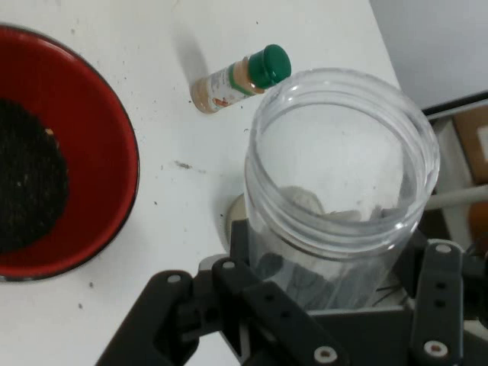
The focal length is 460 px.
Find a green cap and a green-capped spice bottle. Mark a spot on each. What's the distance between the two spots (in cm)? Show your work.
Green cap: at (270, 66), depth ~ 40.0 cm
Green-capped spice bottle: at (246, 79), depth ~ 41.7 cm
Gap across the image ~ 2.2 cm
Depth gap = 41.7 - 40.0 = 1.7 cm
Distance = sqrt(gap across the image**2 + depth gap**2) = sqrt(2.2**2 + 1.7**2) = 2.8 cm
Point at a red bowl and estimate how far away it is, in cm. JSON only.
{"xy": [44, 76], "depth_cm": 30.9}
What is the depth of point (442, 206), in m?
1.241
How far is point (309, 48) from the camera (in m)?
0.647
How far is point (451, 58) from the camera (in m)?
1.039
